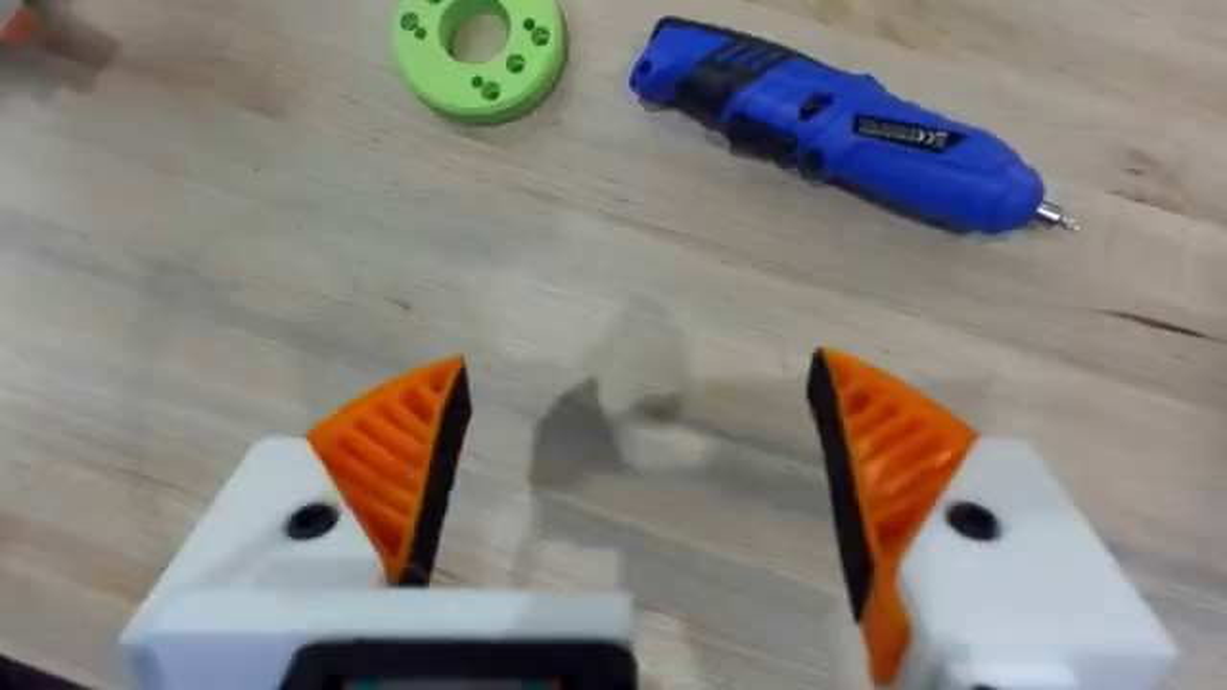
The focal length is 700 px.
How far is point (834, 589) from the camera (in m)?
0.353
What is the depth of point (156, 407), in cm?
37.6
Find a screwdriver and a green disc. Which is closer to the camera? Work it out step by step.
Screwdriver: at (833, 125), depth: about 32.8 cm
Green disc: at (480, 46), depth: about 38.1 cm
Depths: 32.8 < 38.1
Closer to the camera: screwdriver
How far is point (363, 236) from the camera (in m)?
0.377
